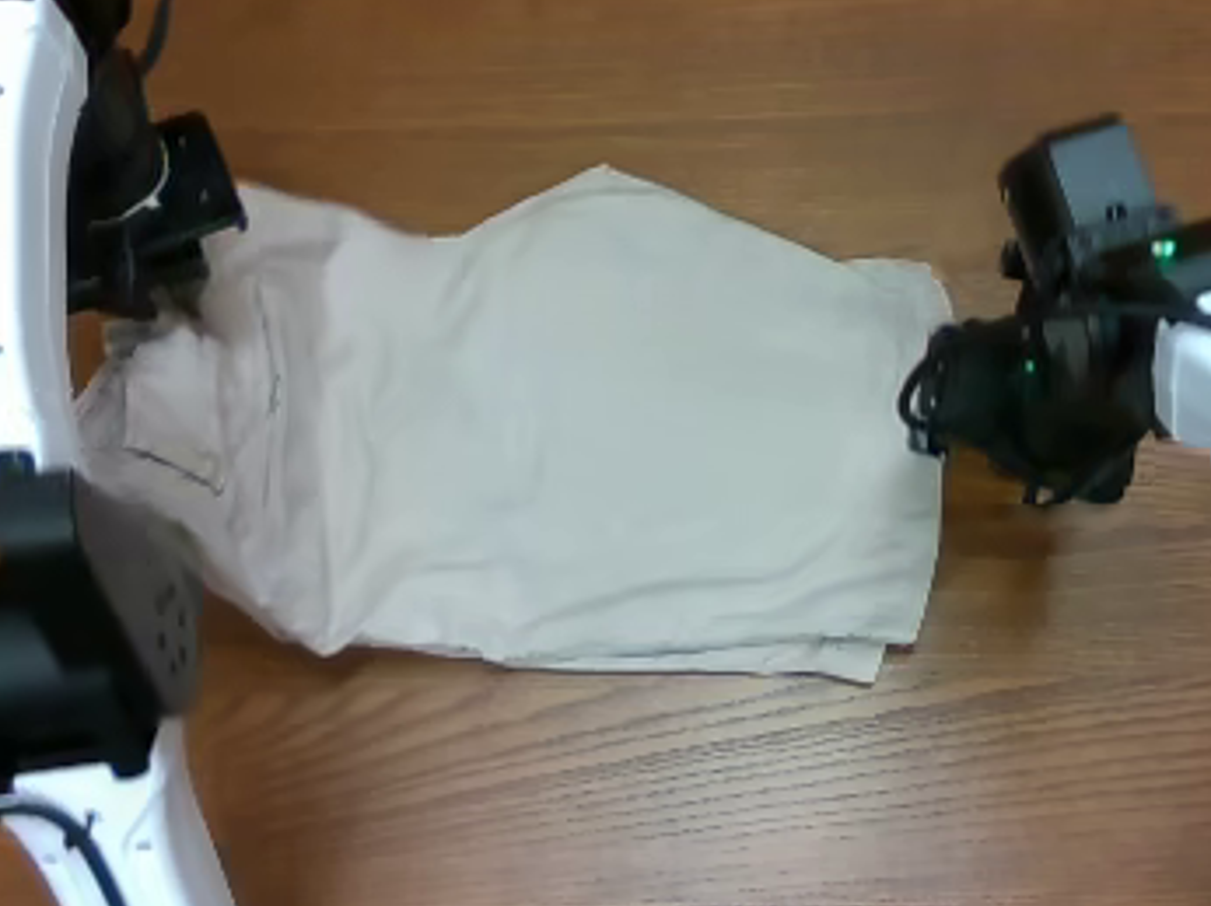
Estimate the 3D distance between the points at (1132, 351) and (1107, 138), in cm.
11.8
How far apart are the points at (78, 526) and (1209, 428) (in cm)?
39.2
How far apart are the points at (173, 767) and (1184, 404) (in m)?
0.404
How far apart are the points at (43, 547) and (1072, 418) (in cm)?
44.8
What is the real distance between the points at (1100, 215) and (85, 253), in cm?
44.2
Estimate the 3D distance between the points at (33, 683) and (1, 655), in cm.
1.4
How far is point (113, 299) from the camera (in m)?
0.718
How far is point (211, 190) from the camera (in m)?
0.719
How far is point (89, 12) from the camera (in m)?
0.586
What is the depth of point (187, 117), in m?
0.736
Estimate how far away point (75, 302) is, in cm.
70.8
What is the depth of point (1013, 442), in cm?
78.1
